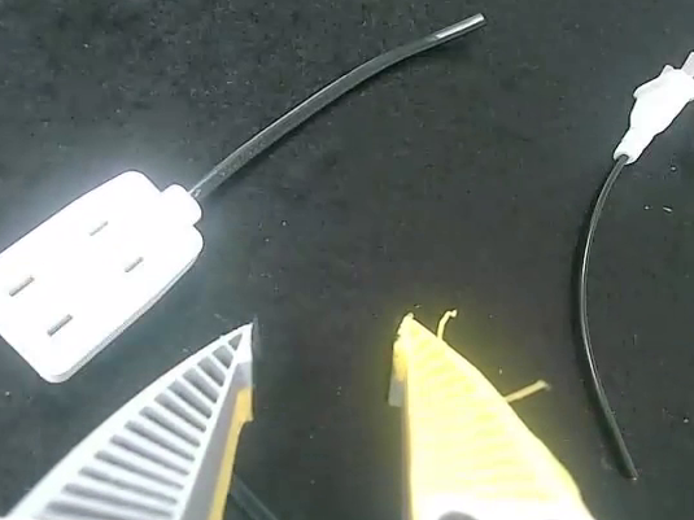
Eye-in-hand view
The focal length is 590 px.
How far apart are point (313,230) and point (519,82) in real space, point to point (inches)? A rough figure will do. Reply in plain English.
Close to 4 inches.
How far from point (193,151) is point (439,261) (inches)? A rough figure will do. Reply in plain English.
Somewhere around 3 inches.
Give me the depth of point (519,82). Give it in inches. A rough figure will do. Reply in plain English.
Approximately 9 inches.
How far is point (256,140) away from point (610,219) (inches)? A rough figure will do. Reply in plain English.
Roughly 6 inches in a straight line.
I'd like to know which is nearer the camera: point (439,261) or point (193,151). Reply in plain English.
Point (193,151) is nearer.
Checking: how far is point (415,95) from my camera right now (inches)? A rough figure will do. Reply in plain English.
Roughly 8 inches.
the depth at point (256,140) (inches)? A rough figure will do. Reply in plain English.
It's 7 inches away.
